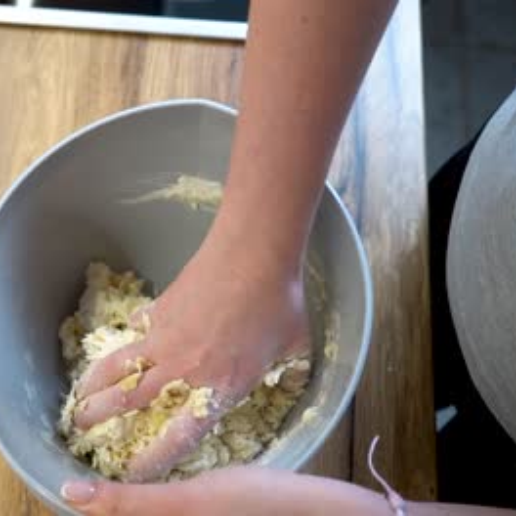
Along the camera's viewing axis, the crumbly dough at pixel [174, 395] is 25.0 in out.
The spot at [0, 149] appears at a camera distance of 31.4 in.
The spot at [57, 114] appears at a camera distance of 31.8 in.
Along the camera's viewing axis, the spot at [143, 409] is 25.5 in out.
From the viewpoint of this photo, the spot at [126, 427] is 25.5 in away.
